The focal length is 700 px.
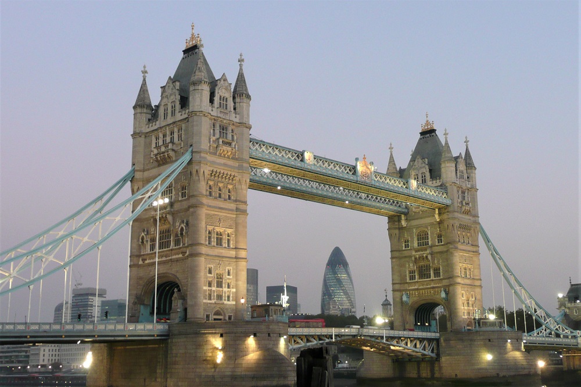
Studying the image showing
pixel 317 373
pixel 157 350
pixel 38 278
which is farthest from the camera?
pixel 157 350

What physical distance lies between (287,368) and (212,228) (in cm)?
1495

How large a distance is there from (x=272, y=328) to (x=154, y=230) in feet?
52.5

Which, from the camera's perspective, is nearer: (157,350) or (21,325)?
(21,325)

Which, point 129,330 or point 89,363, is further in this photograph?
point 89,363

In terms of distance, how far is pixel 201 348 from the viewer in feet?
197

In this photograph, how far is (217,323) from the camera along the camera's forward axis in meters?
60.6

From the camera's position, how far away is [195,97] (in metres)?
67.3

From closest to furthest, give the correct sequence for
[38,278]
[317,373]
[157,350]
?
[317,373]
[38,278]
[157,350]

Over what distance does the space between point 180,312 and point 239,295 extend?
20.3 feet

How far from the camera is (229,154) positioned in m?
69.0

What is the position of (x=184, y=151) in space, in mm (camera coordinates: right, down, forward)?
(-10192, -3993, 67125)

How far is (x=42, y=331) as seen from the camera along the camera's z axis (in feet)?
174

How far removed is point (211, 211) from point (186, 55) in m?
18.6

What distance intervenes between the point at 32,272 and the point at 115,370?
16.7 metres

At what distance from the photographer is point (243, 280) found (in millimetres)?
67562

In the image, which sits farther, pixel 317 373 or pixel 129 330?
pixel 129 330

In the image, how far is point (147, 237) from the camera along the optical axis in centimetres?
7012

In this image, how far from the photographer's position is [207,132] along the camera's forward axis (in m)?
66.9

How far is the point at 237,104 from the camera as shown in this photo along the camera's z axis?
7106cm

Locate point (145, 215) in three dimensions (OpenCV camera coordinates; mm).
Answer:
(-14647, 2260, 70562)

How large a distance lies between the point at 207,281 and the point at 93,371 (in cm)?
1535

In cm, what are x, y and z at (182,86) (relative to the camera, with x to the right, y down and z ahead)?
(-1110, -1098, 7194)
